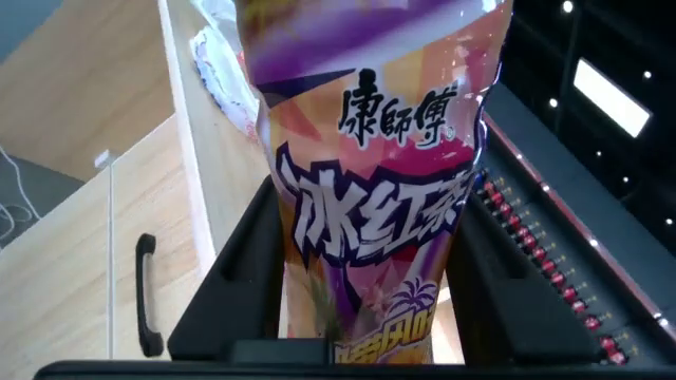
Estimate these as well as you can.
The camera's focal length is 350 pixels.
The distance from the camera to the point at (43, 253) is 18.4 in.
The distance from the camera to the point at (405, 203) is 3.1 in.
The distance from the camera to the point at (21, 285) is 18.1 in.
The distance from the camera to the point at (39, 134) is 45.6 in.
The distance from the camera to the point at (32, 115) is 43.5 in.
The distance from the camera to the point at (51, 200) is 46.8 in.
